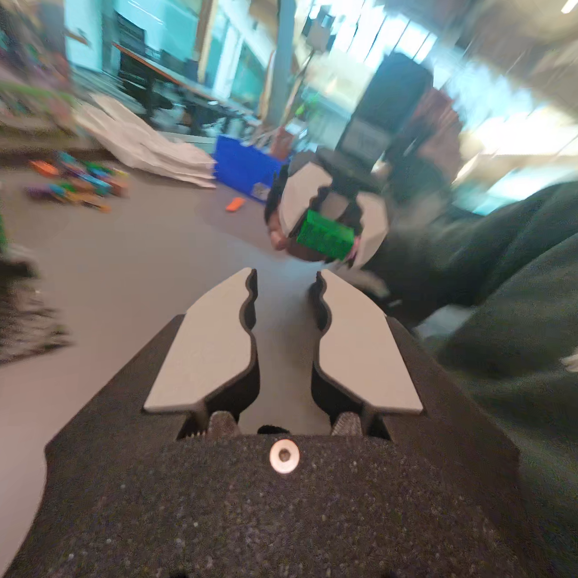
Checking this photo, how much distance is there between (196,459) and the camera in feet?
0.158

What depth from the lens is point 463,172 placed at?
14.234 feet

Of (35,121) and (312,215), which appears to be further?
(35,121)

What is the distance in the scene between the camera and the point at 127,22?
103.76 inches

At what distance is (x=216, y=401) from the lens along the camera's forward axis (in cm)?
6.4

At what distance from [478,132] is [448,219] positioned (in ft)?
15.338

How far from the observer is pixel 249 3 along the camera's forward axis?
15.275 ft

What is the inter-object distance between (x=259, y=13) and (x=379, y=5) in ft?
8.438

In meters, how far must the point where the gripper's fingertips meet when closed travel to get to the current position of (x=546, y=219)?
0.321

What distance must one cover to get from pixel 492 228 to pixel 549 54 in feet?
17.366

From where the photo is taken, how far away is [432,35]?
3543 mm

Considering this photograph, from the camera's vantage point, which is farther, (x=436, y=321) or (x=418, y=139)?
(x=418, y=139)

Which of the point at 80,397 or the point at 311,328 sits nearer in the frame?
the point at 80,397

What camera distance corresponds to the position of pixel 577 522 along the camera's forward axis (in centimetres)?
13.4

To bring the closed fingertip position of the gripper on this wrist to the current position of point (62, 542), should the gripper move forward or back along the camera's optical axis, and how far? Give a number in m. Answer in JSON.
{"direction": "back", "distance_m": 0.105}

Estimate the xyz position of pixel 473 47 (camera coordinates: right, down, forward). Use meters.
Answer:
(2.621, -3.428, 3.441)

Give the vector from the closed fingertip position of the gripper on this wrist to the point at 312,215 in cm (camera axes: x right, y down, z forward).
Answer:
(1.6, -3.8, 1.2)

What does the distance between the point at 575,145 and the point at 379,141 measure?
5689mm

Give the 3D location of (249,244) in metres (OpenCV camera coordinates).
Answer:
(-0.069, -0.076, 0.417)

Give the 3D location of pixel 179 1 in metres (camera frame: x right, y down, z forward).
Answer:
(-1.849, -4.865, 4.097)

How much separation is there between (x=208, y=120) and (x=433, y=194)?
13.299 feet

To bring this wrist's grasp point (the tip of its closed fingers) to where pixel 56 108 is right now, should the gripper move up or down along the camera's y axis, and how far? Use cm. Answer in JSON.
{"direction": "up", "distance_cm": 29.1}

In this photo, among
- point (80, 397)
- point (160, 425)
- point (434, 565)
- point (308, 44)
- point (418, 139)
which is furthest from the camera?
point (308, 44)

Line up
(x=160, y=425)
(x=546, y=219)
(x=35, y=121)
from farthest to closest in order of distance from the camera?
(x=35, y=121)
(x=546, y=219)
(x=160, y=425)

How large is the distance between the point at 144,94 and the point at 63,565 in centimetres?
381.4

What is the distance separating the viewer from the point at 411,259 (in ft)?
1.342

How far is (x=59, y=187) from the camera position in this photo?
28.2cm
